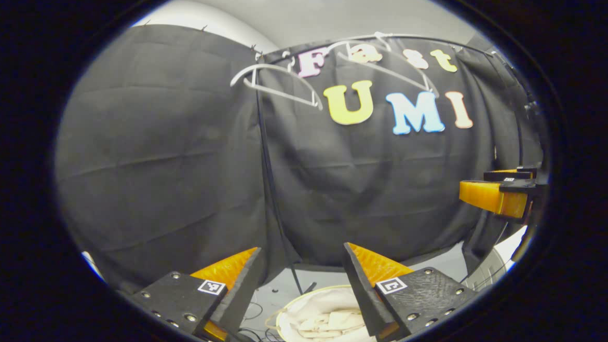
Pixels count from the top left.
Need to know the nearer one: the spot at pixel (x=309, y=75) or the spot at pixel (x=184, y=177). the spot at pixel (x=184, y=177)
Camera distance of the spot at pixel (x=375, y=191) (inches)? 37.6 in
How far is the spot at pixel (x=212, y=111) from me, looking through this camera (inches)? 33.0 in
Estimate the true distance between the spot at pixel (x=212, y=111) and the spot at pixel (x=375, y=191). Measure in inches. 45.1 in
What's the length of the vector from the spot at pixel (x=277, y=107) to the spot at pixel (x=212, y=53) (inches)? 29.4 in
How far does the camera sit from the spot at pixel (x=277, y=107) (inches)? 42.5 in
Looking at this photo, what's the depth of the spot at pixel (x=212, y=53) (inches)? 31.1 in
